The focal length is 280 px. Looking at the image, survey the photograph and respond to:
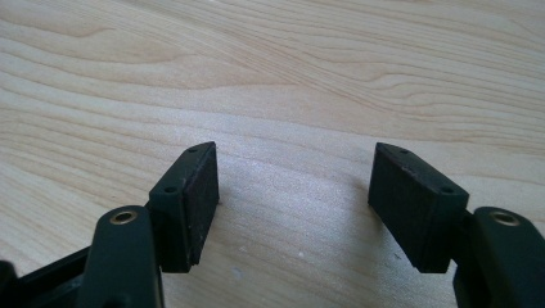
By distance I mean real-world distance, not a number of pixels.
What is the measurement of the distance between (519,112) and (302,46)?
11.0 centimetres

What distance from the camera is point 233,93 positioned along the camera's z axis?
135mm

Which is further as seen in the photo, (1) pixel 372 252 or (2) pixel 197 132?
(2) pixel 197 132

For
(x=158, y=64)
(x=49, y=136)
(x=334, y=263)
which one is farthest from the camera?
(x=158, y=64)

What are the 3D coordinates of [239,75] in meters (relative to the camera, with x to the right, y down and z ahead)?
(-0.016, -0.040, 0.140)

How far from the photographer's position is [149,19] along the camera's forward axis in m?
0.160

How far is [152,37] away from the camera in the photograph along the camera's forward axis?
6.00 inches

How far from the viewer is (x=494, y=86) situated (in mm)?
140

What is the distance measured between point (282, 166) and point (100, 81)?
0.100 m

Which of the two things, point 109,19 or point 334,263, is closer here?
point 334,263

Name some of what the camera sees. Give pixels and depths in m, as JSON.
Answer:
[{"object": "table", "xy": [270, 77], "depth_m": 0.140}]

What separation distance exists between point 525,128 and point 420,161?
3.48 inches

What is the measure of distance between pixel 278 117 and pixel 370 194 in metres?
0.052

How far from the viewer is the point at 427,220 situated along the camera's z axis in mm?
68

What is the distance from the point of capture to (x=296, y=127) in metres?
0.126

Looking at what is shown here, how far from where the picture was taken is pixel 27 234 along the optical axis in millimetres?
102

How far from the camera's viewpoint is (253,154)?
0.119 m

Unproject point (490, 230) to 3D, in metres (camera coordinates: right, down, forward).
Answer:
(0.046, 0.016, 0.058)
